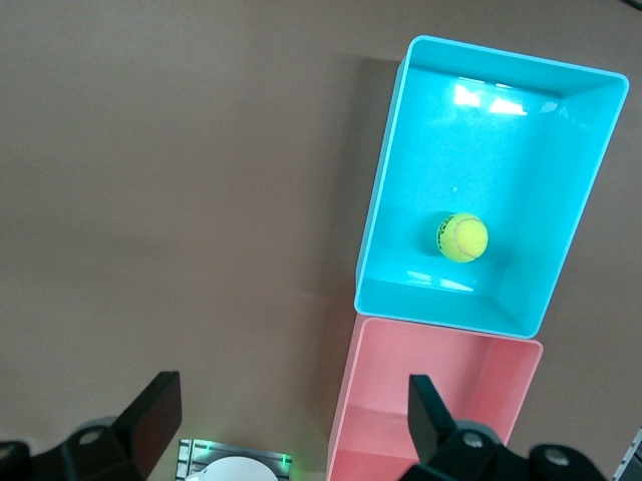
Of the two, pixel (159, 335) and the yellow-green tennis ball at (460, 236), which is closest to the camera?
the yellow-green tennis ball at (460, 236)
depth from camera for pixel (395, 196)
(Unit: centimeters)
54.1 centimeters
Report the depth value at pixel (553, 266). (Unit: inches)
18.9 inches
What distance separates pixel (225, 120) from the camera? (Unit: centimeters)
50.6 centimeters
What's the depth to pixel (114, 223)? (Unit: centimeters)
54.2 centimeters
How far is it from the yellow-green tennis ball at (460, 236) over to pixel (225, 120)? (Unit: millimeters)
341 millimeters
